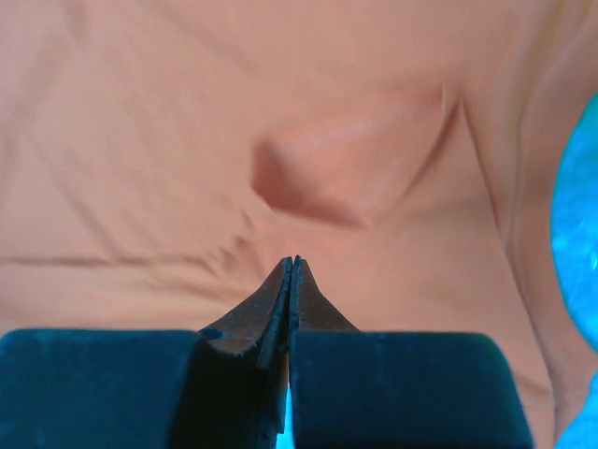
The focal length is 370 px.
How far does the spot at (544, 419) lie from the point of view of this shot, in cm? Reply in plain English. 22.8 centimetres from the camera.
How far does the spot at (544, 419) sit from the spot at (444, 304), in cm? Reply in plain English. 9.6 centimetres
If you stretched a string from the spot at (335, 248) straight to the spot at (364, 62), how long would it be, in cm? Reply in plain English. Just about 11.4 centimetres.
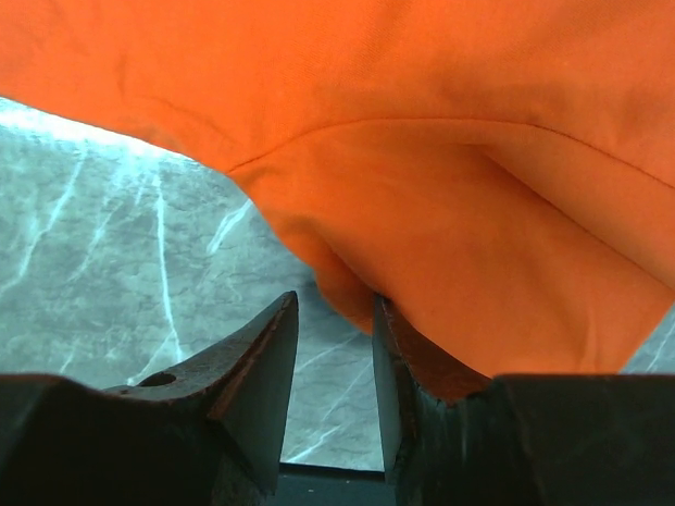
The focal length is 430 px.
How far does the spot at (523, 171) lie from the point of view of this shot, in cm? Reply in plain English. 14.2 centimetres from the camera.
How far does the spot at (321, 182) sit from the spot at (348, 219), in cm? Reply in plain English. 1.5 centimetres
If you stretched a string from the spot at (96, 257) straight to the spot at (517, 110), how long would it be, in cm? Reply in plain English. Just about 15.1 centimetres.
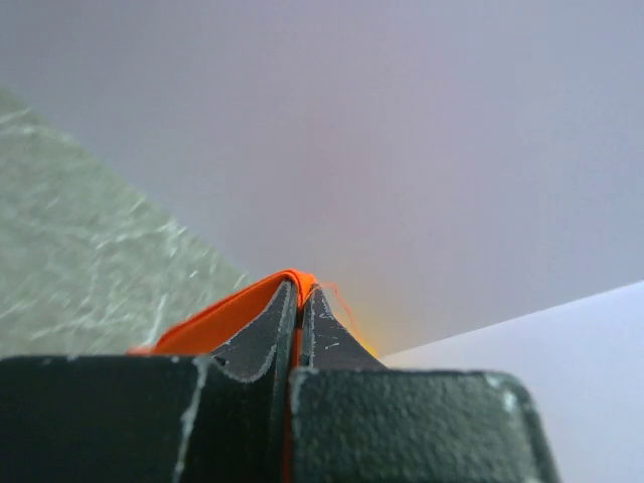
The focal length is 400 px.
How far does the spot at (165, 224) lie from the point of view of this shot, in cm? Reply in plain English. 78.7 centimetres from the camera.
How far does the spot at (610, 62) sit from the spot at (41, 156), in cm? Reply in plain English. 86.7 centimetres
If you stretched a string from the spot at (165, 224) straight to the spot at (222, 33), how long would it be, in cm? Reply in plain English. Just about 38.7 centimetres.
